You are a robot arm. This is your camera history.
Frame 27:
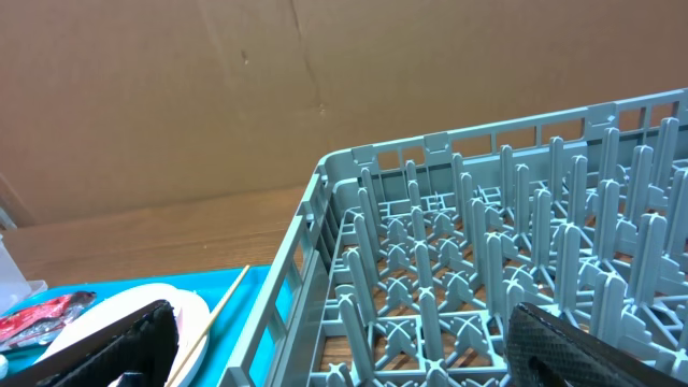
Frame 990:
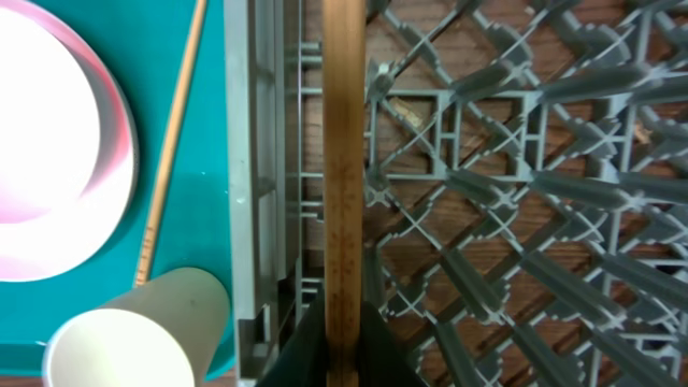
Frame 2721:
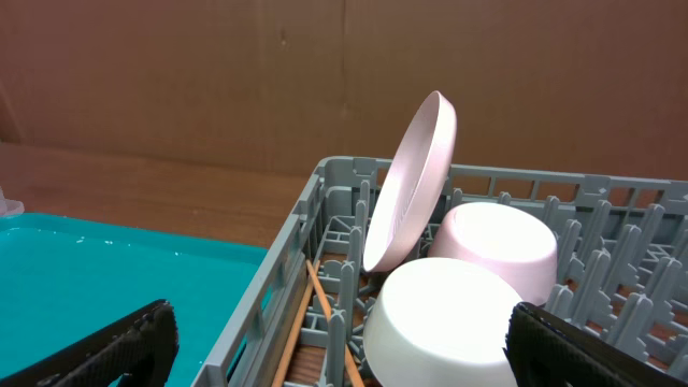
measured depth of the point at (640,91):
19 inches.
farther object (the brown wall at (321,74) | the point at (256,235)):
The brown wall at (321,74).
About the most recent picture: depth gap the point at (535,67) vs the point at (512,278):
9 inches.
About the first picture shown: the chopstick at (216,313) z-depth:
13 inches.
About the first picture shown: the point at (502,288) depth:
11 inches.
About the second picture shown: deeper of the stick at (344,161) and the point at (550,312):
The point at (550,312).
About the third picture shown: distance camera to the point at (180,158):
28 inches.
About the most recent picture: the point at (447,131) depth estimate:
11 inches.
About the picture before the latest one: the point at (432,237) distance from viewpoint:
9 inches.
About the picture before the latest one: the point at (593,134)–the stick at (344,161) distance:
8 inches.
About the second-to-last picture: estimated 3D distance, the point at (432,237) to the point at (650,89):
6 inches.
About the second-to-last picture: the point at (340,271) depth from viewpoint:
3 inches.
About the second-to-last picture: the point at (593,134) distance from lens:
8 inches.
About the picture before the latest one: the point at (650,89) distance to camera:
8 inches.
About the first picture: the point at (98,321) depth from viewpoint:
14 inches.
